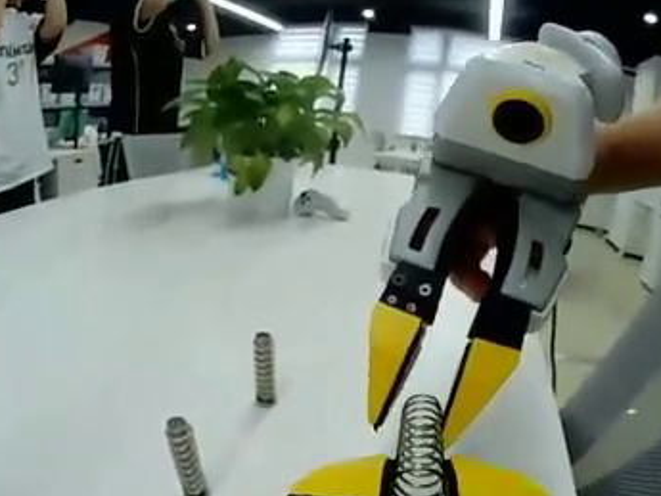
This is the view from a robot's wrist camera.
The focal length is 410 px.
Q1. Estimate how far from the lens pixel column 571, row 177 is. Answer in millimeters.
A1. approximately 160 millimetres

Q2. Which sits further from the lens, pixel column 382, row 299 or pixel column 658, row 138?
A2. pixel column 658, row 138

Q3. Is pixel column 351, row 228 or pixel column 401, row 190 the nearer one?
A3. pixel column 351, row 228

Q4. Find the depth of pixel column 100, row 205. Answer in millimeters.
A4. approximately 915 millimetres

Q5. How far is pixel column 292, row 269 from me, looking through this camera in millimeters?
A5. approximately 571 millimetres

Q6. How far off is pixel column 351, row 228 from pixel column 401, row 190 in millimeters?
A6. approximately 601 millimetres

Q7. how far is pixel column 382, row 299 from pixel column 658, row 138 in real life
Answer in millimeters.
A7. approximately 277 millimetres

